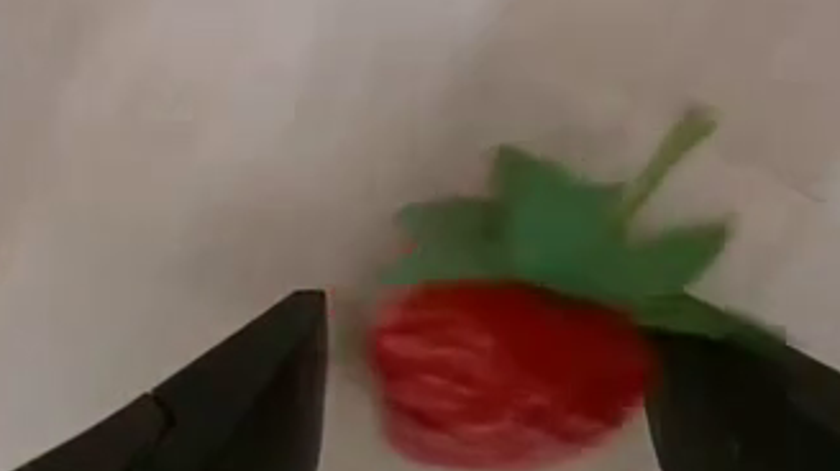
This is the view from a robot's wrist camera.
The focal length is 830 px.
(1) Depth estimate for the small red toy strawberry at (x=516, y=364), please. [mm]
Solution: 92 mm
